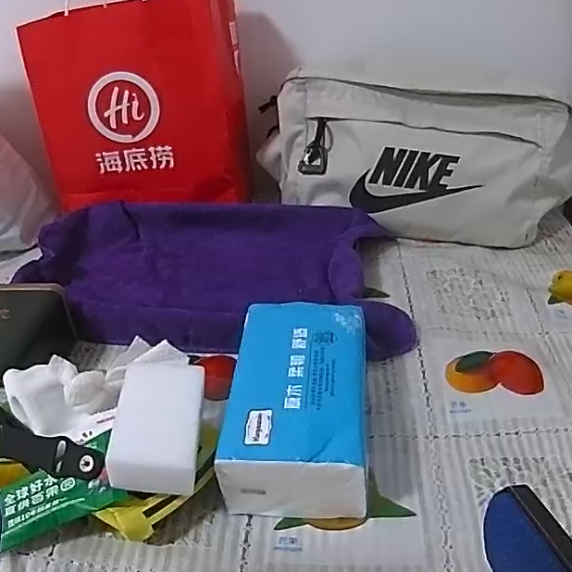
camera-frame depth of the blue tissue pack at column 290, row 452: 12.6 in
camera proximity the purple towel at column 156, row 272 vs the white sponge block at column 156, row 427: the white sponge block
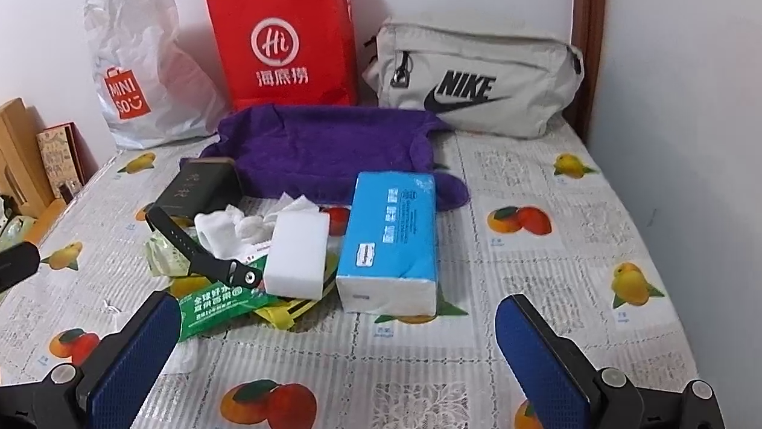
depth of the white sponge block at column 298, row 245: 13.0 in
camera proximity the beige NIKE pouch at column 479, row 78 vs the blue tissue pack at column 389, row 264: the blue tissue pack
